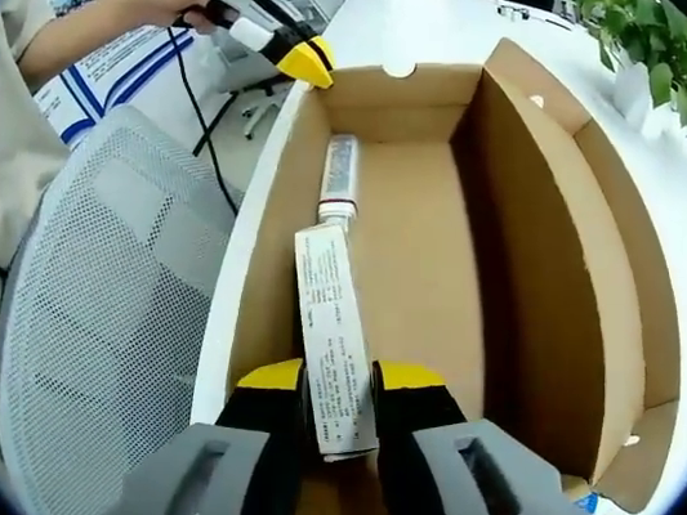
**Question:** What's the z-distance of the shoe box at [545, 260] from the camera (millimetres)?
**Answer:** 120 mm

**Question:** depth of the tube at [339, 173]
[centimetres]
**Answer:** 21.0 cm

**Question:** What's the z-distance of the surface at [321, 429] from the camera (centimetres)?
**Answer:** 9.5 cm

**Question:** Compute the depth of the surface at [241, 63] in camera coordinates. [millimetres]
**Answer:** 1320 mm

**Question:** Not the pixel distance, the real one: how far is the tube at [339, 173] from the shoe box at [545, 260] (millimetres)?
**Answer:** 162 mm

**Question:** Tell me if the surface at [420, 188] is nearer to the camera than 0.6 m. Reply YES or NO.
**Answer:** YES

